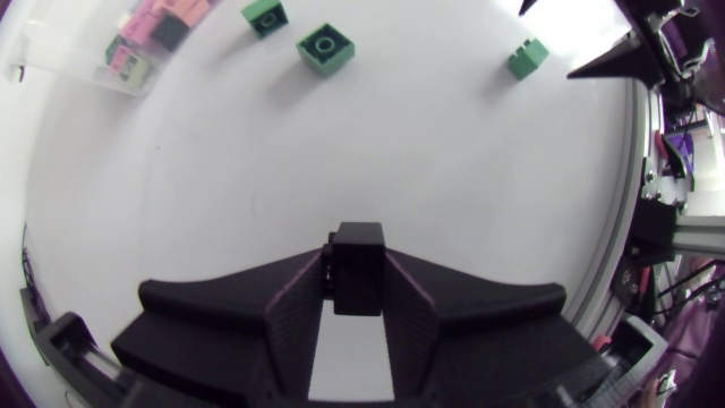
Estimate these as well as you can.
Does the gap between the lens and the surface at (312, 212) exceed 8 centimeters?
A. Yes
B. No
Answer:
A
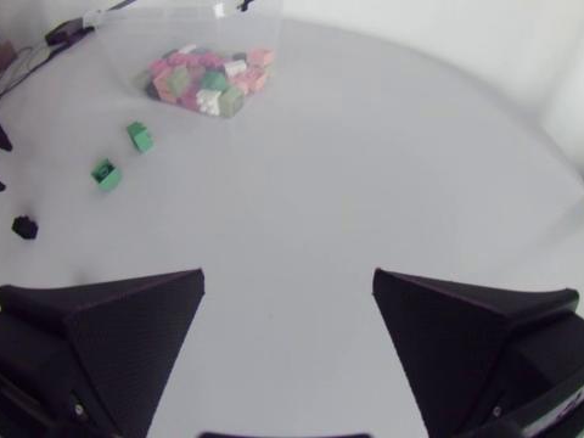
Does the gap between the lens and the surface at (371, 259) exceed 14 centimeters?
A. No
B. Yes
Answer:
B
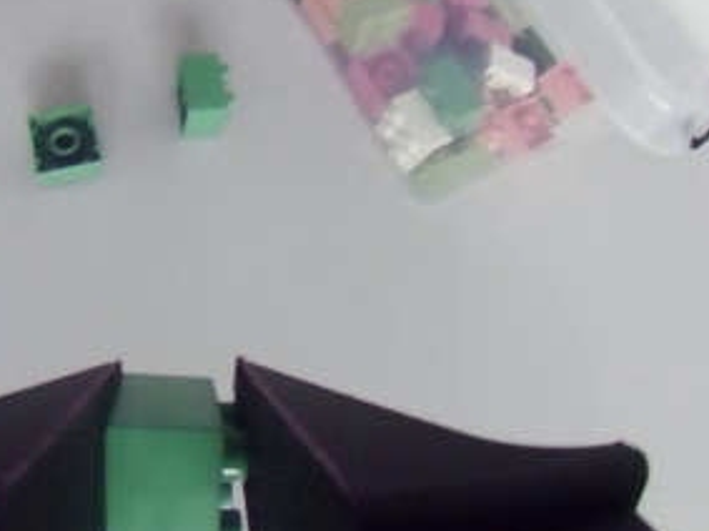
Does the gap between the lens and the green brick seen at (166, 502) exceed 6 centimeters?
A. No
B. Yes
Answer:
B
